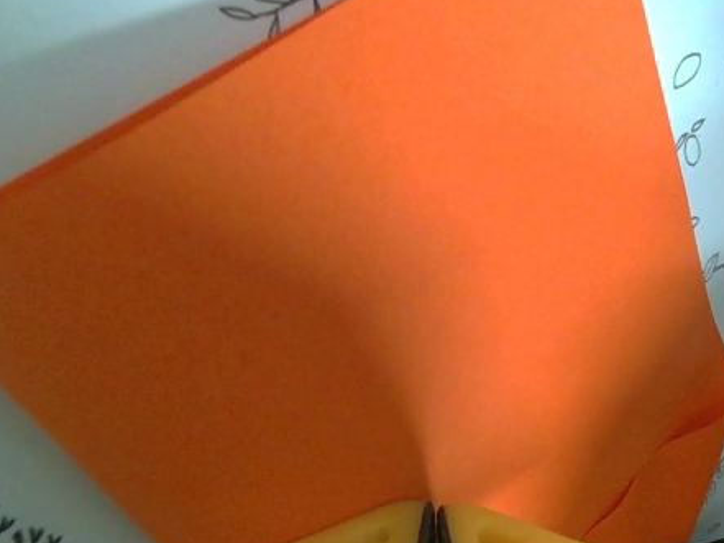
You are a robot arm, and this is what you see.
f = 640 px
- From the camera's point of view, is the spot at (673, 461) or the spot at (217, 233) farther away?
= spot at (673, 461)
- How far is the spot at (414, 514) from me, looking through this camera (inches)? Digits only.
= 3.2
- Tell me the distance from the camera to the spot at (343, 299). [inches] Digits only.
= 3.0
- Estimate the camera's range to the spot at (250, 533). [inches] Digits only.
= 3.0
